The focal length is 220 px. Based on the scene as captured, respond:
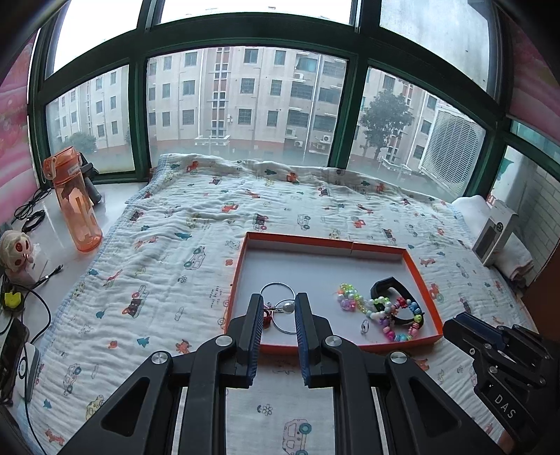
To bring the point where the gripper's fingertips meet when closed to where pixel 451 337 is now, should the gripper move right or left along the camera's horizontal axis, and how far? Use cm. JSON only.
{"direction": "right", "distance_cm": 13.8}

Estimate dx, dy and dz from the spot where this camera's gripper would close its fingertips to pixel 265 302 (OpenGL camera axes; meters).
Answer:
(-0.020, -0.044, -0.151)

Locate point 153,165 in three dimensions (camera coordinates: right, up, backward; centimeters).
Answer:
(-41.5, 25.6, -57.9)

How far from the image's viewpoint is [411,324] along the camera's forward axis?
26.5cm

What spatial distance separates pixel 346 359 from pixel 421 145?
0.742 meters

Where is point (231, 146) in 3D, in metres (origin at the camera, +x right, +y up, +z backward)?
(-0.141, 0.281, -0.565)

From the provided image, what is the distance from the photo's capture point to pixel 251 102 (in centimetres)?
48.6

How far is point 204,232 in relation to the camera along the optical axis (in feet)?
1.258

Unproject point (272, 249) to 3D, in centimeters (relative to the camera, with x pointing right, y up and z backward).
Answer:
(-1.3, -0.9, -36.2)

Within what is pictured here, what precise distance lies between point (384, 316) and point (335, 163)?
452mm

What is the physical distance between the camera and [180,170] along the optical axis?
52.5 centimetres

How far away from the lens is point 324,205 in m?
0.499

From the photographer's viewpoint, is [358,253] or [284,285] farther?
[358,253]

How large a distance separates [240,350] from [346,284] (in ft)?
0.876

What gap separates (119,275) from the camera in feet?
0.899

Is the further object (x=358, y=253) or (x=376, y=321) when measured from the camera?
(x=358, y=253)

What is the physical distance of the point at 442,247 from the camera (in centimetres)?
43.7

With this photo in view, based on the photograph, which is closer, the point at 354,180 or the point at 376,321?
the point at 376,321

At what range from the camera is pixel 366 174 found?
619 mm

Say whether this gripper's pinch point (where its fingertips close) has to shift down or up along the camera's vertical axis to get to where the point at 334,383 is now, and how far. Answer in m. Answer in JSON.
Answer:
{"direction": "down", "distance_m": 0.018}

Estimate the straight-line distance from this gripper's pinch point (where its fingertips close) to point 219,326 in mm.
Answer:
154

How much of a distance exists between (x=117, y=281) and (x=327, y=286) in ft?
1.097

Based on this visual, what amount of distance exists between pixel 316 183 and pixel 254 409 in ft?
1.728

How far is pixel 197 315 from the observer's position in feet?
0.828

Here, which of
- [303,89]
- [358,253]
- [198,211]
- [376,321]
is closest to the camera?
[376,321]

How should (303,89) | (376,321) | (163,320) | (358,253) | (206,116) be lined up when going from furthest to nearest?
(206,116) → (303,89) → (358,253) → (376,321) → (163,320)
